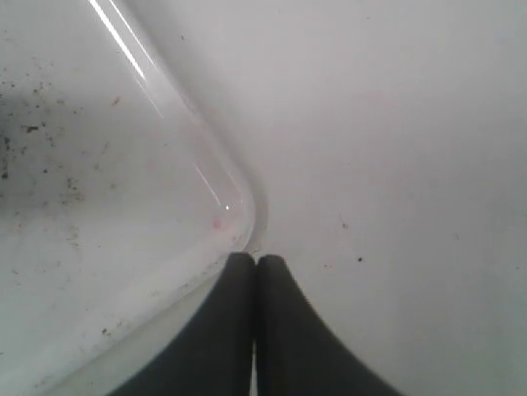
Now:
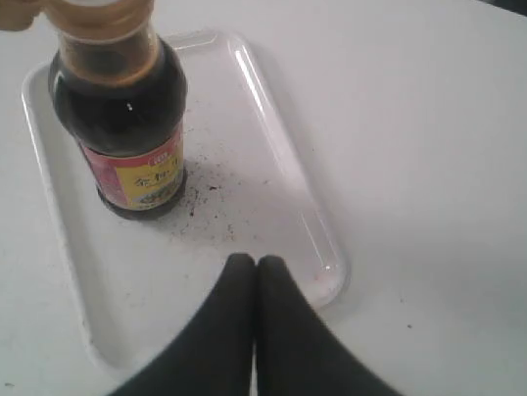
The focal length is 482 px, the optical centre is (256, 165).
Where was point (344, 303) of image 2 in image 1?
[262, 251]
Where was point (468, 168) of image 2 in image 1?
[411, 17]
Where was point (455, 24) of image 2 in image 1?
out of view
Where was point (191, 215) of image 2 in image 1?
[4, 177]
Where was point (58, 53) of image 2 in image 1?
out of view
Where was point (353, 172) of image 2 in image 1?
[246, 59]
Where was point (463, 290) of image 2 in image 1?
[427, 192]
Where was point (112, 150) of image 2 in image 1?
out of view
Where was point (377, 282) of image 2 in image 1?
[305, 210]
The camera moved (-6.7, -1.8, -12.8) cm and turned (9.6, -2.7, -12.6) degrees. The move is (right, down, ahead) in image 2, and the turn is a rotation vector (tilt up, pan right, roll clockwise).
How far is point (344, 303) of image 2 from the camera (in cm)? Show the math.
In image 1: (262, 251)
Lens distortion: small
With the camera's turn undone = (262, 251) rotated by (-9.6, 2.7, 12.6) degrees = (256, 339)
Parallax in x = 256 - 344 = -88 px
Pixels from centre = 256 - 256 = 0 px
Depth = (focal length * move right - pixels from centre * move ahead) / parallax = (482 * (-6.7) - 0 * (-12.8)) / (-88) = (-3229.4 - 0) / (-88) = -3229.4 / (-88) = 36.7 cm
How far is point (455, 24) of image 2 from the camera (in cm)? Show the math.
In image 1: out of view, so can't triangulate
Estimated depth ≈ 49.1 cm
